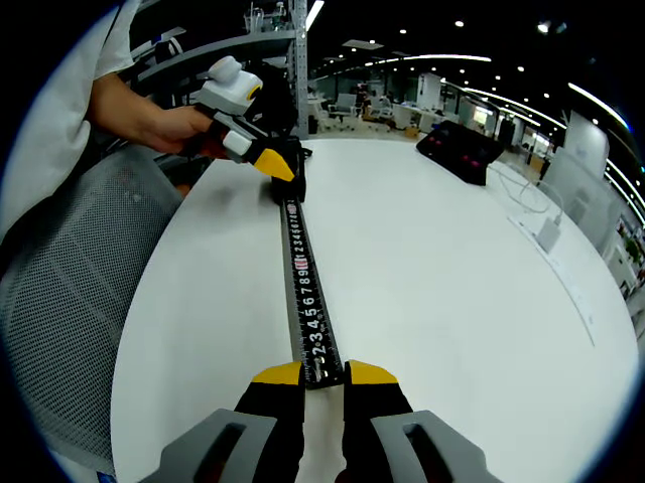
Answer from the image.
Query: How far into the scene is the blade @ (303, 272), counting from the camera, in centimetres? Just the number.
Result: 18.2
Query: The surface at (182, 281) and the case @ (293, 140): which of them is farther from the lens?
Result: case @ (293, 140)
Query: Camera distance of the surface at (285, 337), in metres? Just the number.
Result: 0.148
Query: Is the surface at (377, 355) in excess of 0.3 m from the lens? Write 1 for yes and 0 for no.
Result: 0
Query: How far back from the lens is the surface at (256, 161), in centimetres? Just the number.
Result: 23.4
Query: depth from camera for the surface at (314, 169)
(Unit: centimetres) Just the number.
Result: 39.0
